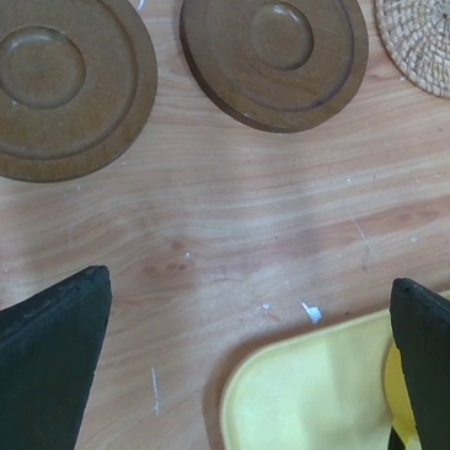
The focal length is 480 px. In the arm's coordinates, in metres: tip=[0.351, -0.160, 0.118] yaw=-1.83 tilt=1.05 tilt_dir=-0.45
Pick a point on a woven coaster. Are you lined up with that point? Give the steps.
Woven coaster: at (442, 7)
Going straight down, the gripper lands at: (188, 286)
Offset right in the picture ≈ 0.155 m
Offset up in the picture ≈ 0.184 m
Picture right, in the arm's axes = (cos(yaw), sin(yaw)) = (cos(-1.83), sin(-1.83)) = (-0.256, -0.967)
Picture up, in the arm's axes = (-sin(yaw), cos(yaw)) = (0.967, -0.256)
Move = offset right * picture right + offset up * picture up = 0.155 * (-0.256, -0.967) + 0.184 * (0.967, -0.256) = (0.138, -0.197) m
New position = tip + move = (0.351, -0.160) + (0.138, -0.197) = (0.489, -0.357) m
Distance to move = sqrt(0.138^2 + (-0.197)^2) = 0.241 m
Lined up (within 0.02 m)? 0.241 >= 0.02, so no
